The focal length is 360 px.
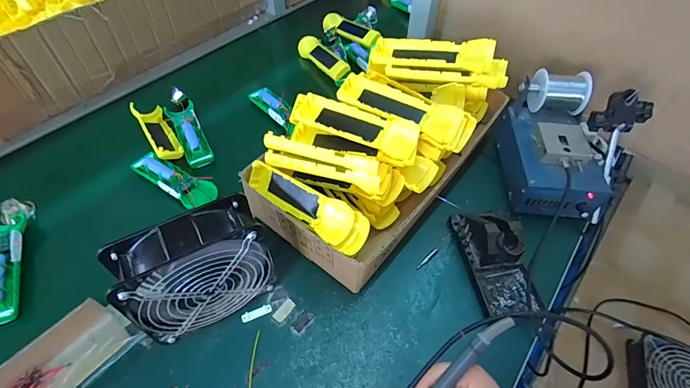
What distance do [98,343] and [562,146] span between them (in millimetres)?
659

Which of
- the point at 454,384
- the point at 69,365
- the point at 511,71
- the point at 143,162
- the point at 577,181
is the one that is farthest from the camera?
the point at 511,71

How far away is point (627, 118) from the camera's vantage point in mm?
507

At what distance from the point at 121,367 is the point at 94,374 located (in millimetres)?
28

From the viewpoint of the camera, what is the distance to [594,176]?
51.9 cm

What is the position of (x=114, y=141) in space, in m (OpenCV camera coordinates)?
(-0.469, -0.106, 0.739)

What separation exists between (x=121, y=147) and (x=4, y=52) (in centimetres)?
22.5

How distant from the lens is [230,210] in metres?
0.393

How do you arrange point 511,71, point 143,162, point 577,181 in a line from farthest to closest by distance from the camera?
point 511,71 > point 143,162 > point 577,181

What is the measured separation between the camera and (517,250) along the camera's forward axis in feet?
1.484

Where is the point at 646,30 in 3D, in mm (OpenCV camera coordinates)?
(486, -263, 584)

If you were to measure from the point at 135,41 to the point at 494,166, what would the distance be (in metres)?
0.765

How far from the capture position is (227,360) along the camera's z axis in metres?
0.421

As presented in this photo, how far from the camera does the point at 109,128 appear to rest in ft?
2.448

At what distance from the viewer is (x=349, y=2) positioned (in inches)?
52.48

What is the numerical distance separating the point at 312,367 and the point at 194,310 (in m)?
0.148

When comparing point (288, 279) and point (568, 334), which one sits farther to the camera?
point (568, 334)

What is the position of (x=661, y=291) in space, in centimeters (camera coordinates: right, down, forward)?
(60.9, 18.8, 69.8)

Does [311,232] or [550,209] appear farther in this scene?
[550,209]

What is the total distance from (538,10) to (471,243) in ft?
1.403

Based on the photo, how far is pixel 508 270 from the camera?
49.0 cm

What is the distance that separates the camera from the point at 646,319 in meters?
0.655

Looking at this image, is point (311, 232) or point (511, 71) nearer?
point (311, 232)
